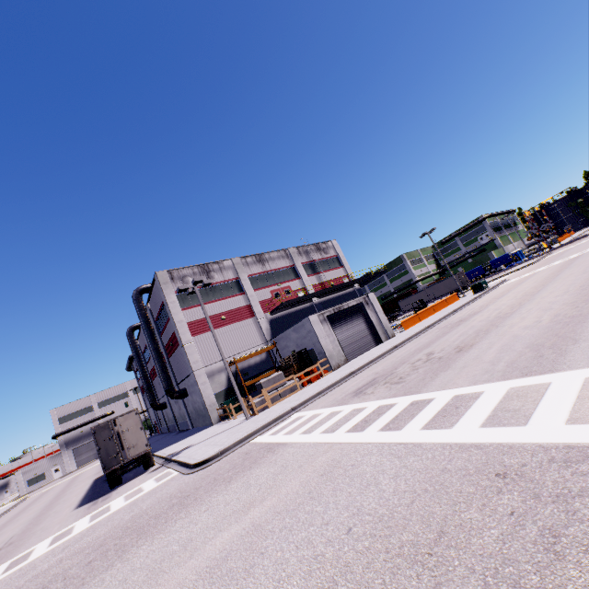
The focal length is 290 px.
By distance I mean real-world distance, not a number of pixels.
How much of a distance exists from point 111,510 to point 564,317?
19.8 metres

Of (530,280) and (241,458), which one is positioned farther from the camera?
(530,280)

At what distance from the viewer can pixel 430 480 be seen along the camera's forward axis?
15.9 ft

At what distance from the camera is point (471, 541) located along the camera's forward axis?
134 inches

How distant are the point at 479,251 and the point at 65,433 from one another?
112387 mm

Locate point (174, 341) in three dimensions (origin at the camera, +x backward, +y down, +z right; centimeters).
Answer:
(-2936, 473, -1197)

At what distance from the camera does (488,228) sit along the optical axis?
77938mm

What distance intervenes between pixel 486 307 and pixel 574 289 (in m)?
7.65

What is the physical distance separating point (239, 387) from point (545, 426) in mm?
25329

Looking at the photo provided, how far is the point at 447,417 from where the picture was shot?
682cm

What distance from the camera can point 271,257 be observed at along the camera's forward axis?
117ft

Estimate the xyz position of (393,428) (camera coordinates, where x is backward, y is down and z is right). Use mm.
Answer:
(-7641, 3474, 2567)

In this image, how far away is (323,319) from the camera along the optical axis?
83.7 feet

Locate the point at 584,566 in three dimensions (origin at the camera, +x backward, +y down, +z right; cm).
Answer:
(-263, 243, 260)

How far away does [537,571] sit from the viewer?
2.77 metres

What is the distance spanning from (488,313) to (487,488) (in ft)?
57.6

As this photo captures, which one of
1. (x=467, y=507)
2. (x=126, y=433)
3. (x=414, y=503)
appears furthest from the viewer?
(x=126, y=433)

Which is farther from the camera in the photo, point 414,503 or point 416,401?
point 416,401

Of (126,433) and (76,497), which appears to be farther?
(76,497)

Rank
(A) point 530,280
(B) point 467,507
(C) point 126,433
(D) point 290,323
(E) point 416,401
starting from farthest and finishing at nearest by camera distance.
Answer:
(D) point 290,323
(A) point 530,280
(C) point 126,433
(E) point 416,401
(B) point 467,507

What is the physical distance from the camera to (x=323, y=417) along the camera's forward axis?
12039mm

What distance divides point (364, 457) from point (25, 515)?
35541mm

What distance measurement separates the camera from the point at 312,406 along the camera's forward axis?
15.3 metres
